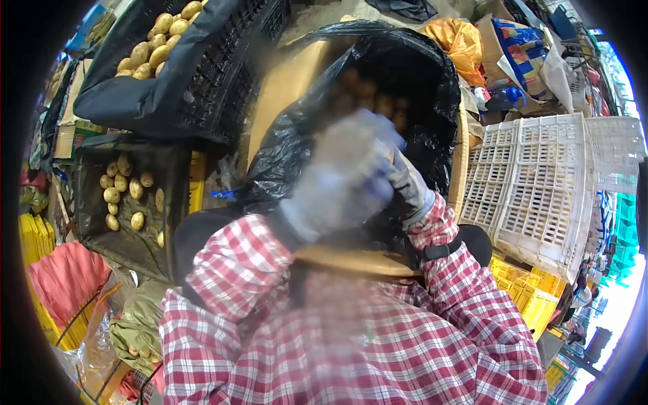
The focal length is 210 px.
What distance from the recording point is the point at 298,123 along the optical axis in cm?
30.5

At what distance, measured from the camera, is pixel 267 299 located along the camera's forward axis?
1.048 ft

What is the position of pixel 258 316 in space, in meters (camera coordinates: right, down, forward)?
(-0.127, 0.179, 0.295)

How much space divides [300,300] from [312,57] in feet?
1.457

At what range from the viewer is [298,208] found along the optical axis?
0.795 ft

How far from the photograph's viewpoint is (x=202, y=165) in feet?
1.915

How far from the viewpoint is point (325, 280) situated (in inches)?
15.58

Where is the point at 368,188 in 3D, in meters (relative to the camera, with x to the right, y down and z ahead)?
(0.034, -0.020, 0.209)

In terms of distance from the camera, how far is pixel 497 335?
0.152m

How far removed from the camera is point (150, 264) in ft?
1.468

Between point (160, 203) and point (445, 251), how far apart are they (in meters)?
0.810

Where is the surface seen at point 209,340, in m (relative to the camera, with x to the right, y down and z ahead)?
(-0.136, 0.143, 0.160)

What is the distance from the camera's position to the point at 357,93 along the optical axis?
1.724 ft

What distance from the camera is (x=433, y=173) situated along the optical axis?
44.4 cm
